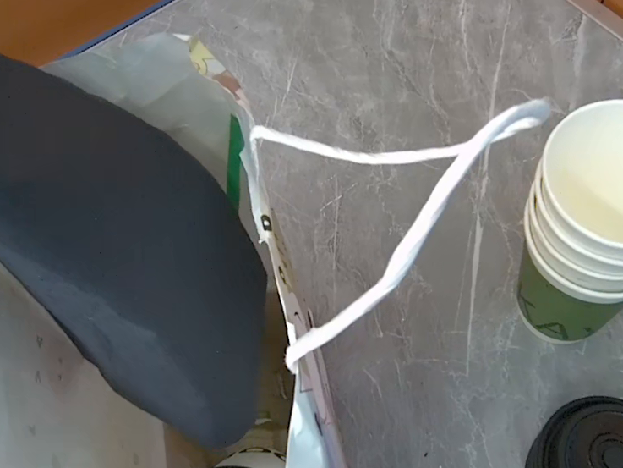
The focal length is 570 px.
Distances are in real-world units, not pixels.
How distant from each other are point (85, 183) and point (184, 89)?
3.26 inches

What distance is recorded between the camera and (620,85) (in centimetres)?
51.7

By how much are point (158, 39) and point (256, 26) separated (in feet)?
1.389

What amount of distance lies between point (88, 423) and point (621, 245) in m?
0.284

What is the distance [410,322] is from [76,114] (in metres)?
0.315

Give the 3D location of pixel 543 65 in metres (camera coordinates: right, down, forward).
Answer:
(0.224, -0.149, 0.542)

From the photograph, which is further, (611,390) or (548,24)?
(548,24)

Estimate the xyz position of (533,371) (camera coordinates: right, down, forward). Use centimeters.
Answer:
(16.3, 9.5, 40.3)

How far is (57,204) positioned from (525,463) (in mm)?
341

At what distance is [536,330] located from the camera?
1.369ft

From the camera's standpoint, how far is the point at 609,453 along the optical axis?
1.052 feet

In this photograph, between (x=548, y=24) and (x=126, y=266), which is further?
(x=548, y=24)

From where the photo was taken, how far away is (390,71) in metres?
0.564

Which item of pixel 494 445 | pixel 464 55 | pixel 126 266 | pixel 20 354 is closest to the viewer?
pixel 126 266

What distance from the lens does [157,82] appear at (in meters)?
0.237

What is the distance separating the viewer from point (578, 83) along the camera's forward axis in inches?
20.69

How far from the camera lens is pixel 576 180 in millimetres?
298

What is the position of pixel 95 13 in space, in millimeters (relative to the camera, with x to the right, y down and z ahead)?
(-246, -234, 685)

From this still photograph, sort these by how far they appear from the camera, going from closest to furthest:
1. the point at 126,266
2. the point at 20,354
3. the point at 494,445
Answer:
the point at 126,266
the point at 20,354
the point at 494,445

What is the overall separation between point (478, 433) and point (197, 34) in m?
0.473

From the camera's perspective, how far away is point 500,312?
1.409ft

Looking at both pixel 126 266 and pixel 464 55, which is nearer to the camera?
pixel 126 266

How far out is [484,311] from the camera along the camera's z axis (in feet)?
1.418
